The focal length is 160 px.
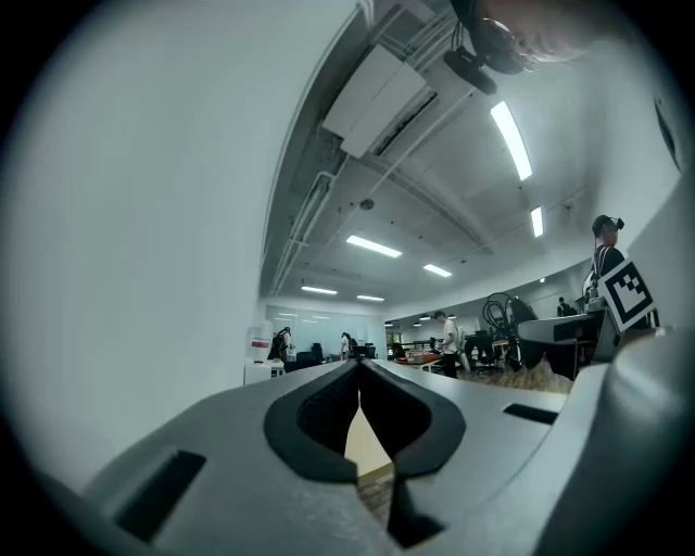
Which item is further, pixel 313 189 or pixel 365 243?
pixel 365 243

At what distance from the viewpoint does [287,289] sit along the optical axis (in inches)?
224.38

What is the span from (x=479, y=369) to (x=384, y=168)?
5457mm

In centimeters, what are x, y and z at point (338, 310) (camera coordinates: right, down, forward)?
(-53.7, 116.9, 618.4)

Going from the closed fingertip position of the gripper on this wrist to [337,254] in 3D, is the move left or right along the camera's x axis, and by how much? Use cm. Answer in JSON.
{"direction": "left", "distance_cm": 45.4}

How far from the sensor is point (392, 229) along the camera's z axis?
3760 millimetres

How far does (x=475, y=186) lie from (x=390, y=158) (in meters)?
1.689

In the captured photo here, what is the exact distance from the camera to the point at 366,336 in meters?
6.259

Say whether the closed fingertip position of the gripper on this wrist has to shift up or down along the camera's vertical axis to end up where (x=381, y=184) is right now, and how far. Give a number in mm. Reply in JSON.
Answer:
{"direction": "up", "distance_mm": 1666}

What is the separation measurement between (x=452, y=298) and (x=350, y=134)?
19.121 ft

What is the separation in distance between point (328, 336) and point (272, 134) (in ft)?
19.548

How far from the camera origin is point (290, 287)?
5.734 meters

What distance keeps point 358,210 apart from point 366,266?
265.0 centimetres

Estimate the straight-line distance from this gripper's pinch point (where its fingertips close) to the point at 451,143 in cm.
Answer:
285.7

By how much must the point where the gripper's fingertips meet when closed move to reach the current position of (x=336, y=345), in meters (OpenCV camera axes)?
(-0.609, 2.402, 5.702)

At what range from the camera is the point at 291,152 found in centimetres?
168.5

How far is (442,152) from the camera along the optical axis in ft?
6.051

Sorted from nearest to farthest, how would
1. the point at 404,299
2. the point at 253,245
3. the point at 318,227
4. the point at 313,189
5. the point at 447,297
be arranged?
the point at 253,245
the point at 313,189
the point at 318,227
the point at 447,297
the point at 404,299

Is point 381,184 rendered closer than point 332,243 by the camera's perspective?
Yes

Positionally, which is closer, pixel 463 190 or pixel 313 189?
pixel 313 189

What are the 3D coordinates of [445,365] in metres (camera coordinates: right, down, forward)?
(1.821, 1.684, 2.759)

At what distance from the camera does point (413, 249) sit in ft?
15.096

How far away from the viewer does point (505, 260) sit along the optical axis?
4236 millimetres

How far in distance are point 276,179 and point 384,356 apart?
21.927 ft

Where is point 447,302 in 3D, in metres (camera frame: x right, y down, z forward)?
(3.418, 0.827, 5.404)

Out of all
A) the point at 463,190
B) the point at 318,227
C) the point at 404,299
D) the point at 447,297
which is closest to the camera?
the point at 463,190

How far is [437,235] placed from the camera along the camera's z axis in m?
3.928
